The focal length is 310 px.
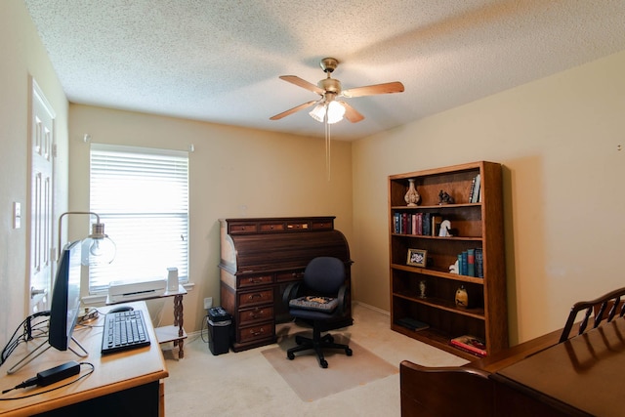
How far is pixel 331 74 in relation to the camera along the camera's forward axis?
246cm

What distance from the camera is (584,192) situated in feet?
7.91

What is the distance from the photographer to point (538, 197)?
2.69 metres

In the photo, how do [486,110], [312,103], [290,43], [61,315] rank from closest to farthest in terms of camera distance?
[61,315]
[290,43]
[312,103]
[486,110]

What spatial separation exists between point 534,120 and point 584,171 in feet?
1.95

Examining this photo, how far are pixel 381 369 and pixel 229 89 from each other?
282 cm

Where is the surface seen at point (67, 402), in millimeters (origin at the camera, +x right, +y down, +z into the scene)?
(-822, 653, 1034)

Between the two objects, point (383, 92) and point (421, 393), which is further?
point (383, 92)

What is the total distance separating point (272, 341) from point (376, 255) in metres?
1.86

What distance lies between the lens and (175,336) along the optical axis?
2971 millimetres

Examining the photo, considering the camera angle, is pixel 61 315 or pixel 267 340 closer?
pixel 61 315

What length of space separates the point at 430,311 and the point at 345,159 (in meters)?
2.44

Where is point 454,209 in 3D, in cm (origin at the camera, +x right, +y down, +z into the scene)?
(155, 1, 335)

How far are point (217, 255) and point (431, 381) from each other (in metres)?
2.94

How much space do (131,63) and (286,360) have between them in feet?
9.20

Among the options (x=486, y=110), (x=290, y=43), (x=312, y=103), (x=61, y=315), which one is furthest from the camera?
(x=486, y=110)

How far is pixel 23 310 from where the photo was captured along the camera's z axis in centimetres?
160

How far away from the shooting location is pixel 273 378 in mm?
2588

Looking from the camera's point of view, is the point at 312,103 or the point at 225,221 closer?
the point at 312,103

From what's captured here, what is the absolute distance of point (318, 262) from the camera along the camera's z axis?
344cm

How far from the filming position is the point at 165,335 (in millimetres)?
2996

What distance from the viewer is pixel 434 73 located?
8.24 ft

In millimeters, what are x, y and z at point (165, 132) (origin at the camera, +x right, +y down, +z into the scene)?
(-1651, -856, 3457)
